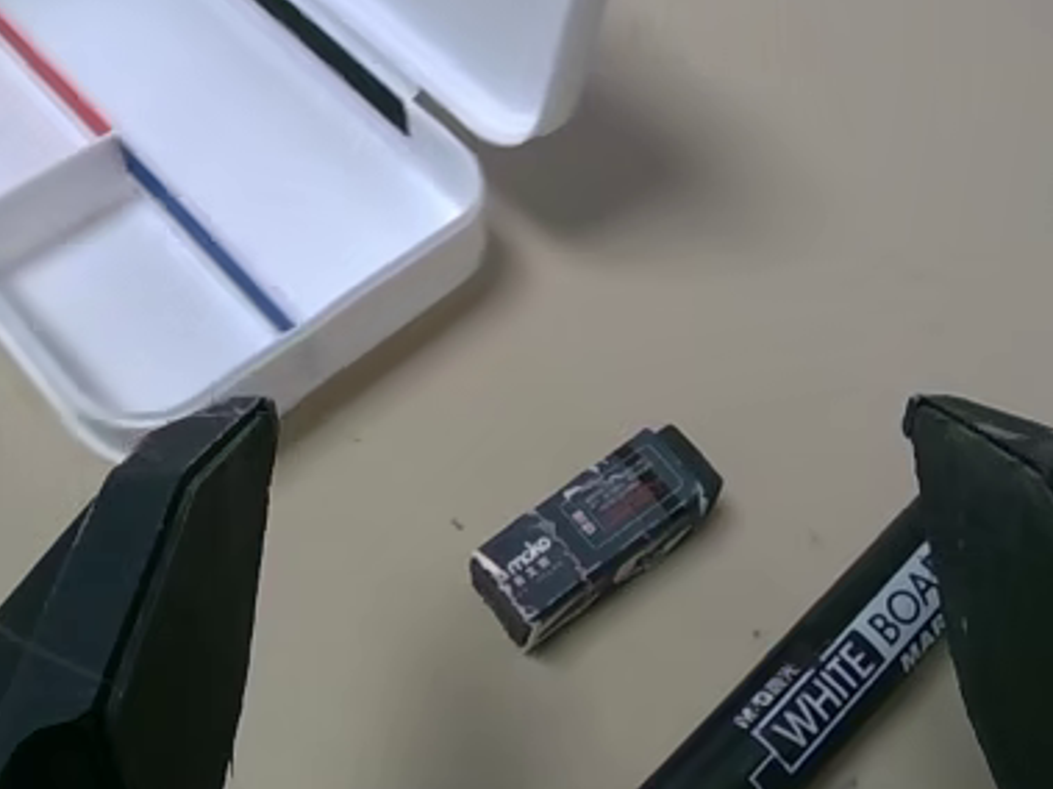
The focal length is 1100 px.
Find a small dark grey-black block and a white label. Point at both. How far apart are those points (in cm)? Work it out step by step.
Small dark grey-black block: pixel (593, 532), depth ≈ 17.6 cm
White label: pixel (812, 707), depth ≈ 16.2 cm
Gap across the image ≈ 4.0 cm
Depth gap = 17.6 − 16.2 = 1.4 cm
Straight-line distance = √(gap across the image² + depth gap²) = √(4.0² + 1.4²) = 4.2 cm
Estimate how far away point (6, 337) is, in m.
0.191
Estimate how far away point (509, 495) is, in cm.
19.1
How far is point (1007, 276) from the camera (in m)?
0.214
